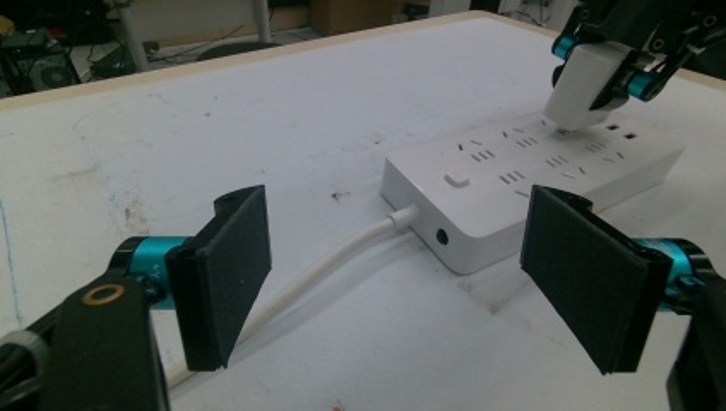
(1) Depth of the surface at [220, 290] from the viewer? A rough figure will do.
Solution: About 8 centimetres
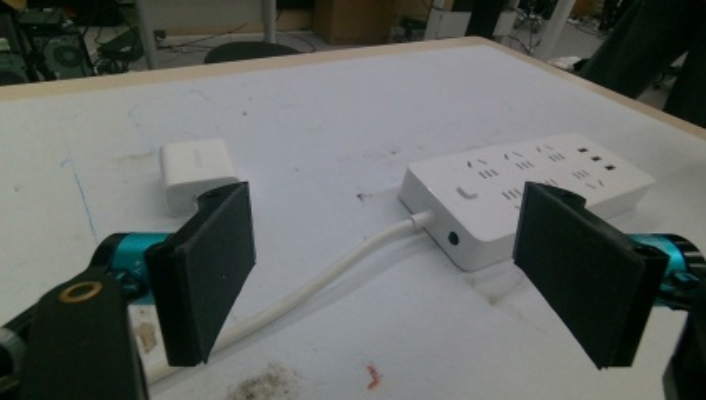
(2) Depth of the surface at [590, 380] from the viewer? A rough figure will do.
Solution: About 19 centimetres
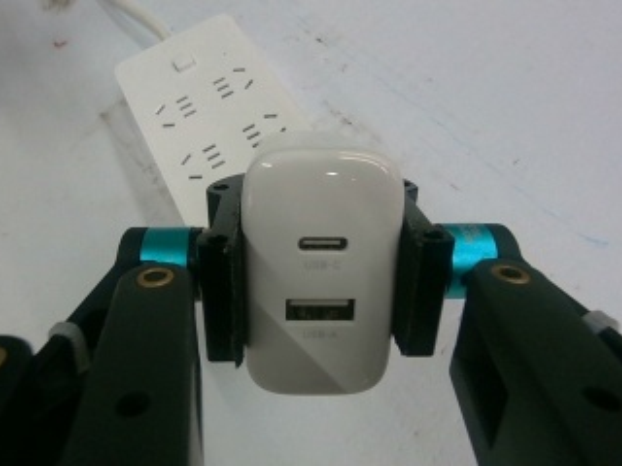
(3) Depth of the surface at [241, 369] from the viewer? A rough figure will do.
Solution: About 21 centimetres
